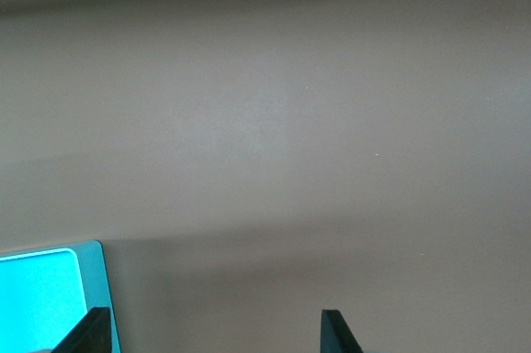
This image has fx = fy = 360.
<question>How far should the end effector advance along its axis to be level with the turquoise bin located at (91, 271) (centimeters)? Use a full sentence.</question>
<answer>Ignoring sideways offset, the turquoise bin located at (91, 271) is ahead of the fingertips along the gripper's axis by 33.0 centimeters.</answer>
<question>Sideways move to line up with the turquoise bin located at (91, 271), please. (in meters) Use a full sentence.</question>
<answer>The lateral move that lines the hand up with the turquoise bin located at (91, 271) is 0.200 meters left.</answer>
